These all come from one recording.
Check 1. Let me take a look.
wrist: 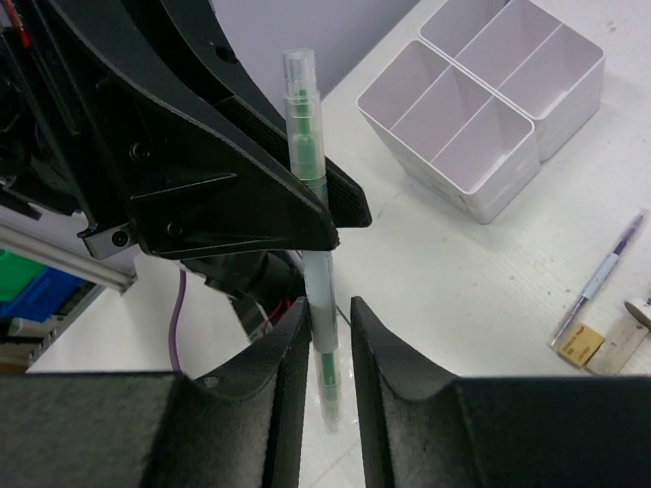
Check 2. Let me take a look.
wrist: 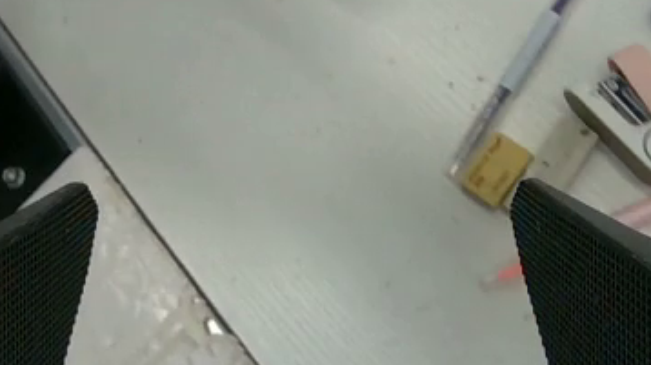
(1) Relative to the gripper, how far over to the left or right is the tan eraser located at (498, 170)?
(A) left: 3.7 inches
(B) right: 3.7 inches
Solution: (B) right: 3.7 inches
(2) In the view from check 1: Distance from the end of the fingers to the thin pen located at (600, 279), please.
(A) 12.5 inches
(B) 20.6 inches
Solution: (A) 12.5 inches
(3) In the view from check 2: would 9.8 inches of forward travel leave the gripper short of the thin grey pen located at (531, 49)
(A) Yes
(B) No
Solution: (B) No
